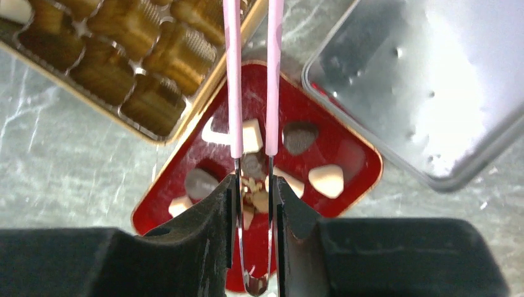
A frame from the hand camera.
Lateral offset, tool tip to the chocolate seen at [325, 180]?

6.1 centimetres to the right

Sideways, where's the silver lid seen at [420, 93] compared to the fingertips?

14.0 centimetres to the right

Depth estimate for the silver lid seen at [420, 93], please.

23.4 centimetres

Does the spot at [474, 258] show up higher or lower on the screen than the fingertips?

lower

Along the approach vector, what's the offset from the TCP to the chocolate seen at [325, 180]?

5.9 centimetres

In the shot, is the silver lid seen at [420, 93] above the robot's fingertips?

yes

